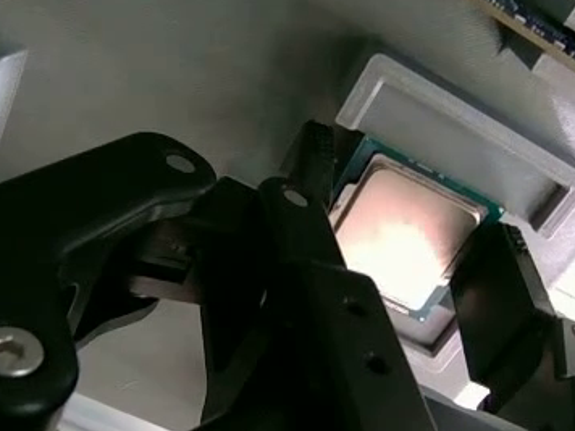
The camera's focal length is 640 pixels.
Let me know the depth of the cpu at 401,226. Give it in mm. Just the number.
146
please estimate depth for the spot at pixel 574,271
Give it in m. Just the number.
0.168
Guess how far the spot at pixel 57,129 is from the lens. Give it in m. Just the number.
0.160
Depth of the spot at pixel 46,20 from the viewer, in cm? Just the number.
14.8
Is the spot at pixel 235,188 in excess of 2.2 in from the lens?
yes
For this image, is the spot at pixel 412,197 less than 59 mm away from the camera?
no
